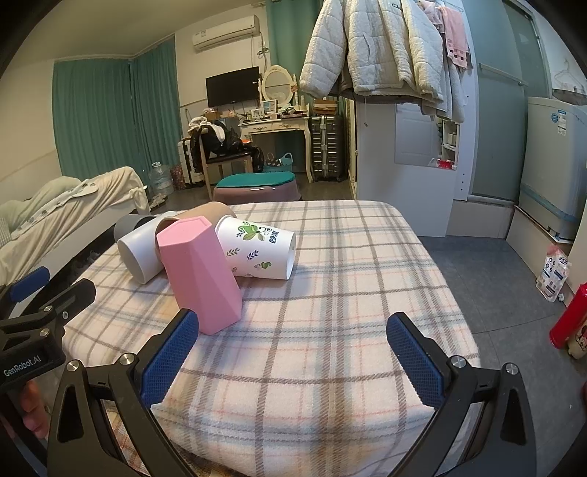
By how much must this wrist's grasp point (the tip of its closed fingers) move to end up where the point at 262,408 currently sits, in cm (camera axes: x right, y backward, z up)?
(-2.3, 0.0, -7.8)

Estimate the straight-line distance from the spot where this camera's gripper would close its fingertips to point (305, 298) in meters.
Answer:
0.10

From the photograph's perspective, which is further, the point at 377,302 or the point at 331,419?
the point at 377,302

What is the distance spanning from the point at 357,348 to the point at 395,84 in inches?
40.51

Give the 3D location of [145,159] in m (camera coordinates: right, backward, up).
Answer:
(-2.491, -2.986, 1.459)

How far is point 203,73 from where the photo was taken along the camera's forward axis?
2.17 metres

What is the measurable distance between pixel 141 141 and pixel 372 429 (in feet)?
13.59

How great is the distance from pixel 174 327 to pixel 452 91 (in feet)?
4.41

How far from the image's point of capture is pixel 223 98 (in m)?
2.30

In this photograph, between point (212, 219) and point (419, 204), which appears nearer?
point (212, 219)

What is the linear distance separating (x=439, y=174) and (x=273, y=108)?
6.535 feet

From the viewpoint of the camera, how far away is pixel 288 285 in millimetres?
245

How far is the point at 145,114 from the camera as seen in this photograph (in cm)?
259.1

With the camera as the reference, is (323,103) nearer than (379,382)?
No

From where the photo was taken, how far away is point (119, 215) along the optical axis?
1294 millimetres

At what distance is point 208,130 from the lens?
1565 millimetres

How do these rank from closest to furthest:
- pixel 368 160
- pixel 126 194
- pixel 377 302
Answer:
pixel 377 302, pixel 368 160, pixel 126 194

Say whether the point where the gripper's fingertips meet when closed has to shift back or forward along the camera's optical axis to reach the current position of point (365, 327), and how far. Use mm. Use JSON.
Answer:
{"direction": "forward", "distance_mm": 56}

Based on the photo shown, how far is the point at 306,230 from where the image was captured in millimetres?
349

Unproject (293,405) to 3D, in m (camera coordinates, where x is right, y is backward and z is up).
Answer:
(0.000, -0.131, -0.112)

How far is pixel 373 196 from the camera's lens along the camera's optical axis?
118.6 centimetres

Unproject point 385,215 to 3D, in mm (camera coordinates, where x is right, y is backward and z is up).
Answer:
(162, -377, 55)

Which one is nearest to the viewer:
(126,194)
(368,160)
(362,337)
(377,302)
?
(362,337)

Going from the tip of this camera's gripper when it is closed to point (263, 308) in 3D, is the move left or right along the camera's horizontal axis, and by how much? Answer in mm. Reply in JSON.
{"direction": "left", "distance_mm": 31}

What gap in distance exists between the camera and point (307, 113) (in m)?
2.07

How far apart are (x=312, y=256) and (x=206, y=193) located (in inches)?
95.26

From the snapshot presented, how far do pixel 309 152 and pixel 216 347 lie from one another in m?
2.28
